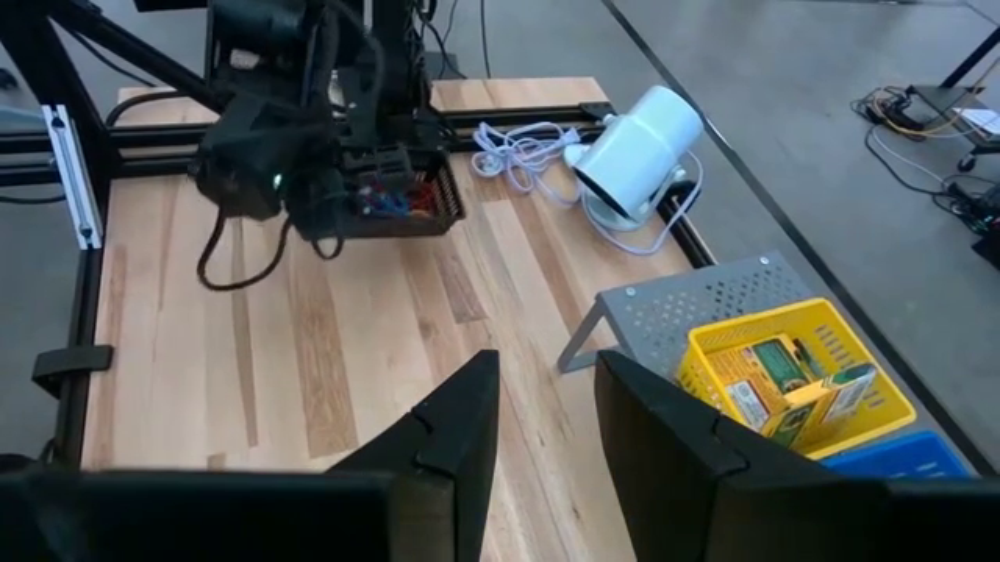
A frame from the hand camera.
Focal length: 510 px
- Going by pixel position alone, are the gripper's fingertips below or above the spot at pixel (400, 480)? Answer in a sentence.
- The gripper's fingertips appear above the spot at pixel (400, 480) in the picture.
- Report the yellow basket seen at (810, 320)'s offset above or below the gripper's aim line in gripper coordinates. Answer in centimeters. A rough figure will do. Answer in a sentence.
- The gripper's vertical error to the yellow basket seen at (810, 320), expressed in its own frame, is 13 centimeters down.
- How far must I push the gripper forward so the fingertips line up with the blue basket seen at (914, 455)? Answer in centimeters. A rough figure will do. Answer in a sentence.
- The forward offset of the blue basket seen at (914, 455) from the gripper's fingertips along the approach axis is 21 centimeters.
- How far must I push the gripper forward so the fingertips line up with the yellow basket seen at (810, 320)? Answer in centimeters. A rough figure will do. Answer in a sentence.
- The forward offset of the yellow basket seen at (810, 320) from the gripper's fingertips along the approach axis is 31 centimeters.
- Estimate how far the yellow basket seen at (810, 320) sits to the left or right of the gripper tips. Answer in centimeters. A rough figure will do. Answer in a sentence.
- The lateral shift required before the jaws line up with the yellow basket seen at (810, 320) is 26 centimeters to the right.
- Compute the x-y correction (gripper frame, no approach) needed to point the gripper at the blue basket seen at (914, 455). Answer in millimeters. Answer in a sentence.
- To line the gripper up with the blue basket seen at (914, 455) in its own frame, it should move 297 millimeters to the right and 196 millimeters down.
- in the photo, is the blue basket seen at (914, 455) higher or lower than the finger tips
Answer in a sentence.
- In the photo, the blue basket seen at (914, 455) appears lower than the finger tips.
